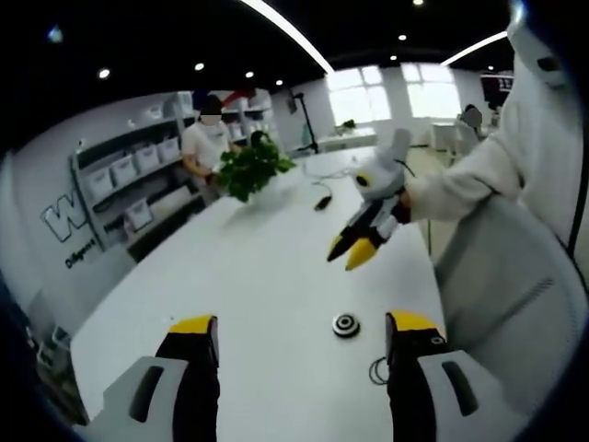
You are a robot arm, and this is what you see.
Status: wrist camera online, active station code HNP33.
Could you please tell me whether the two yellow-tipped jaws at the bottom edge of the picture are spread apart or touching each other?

They are spread apart.

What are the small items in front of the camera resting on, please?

A long white table

For this photo, is the spot at [252, 351] or the spot at [246, 379] closer to the camera?

spot at [246, 379]

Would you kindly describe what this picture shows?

It is a wide-angle view of a bright room where a long table holds a leafy green plant and a few small items, with people nearby and yellow-tipped grippers in view.

Please estimate how far the spot at [198, 237] lies from the person at [207, 138]. Answer in inches. A rough figure will do. Leave out the unit.

39

Identify whichever of the spot at [334, 71] and the person at [207, 138] lies farther from the camera.

spot at [334, 71]

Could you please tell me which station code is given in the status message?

HNP33

